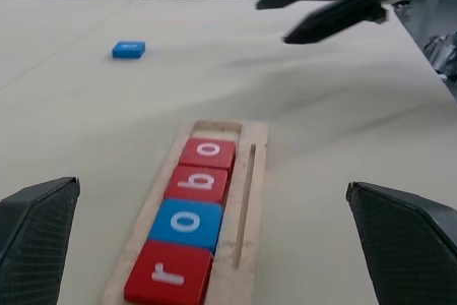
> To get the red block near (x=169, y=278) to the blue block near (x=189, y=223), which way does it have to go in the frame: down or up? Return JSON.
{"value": "up"}
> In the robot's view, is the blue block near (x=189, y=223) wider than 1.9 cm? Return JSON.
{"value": true}
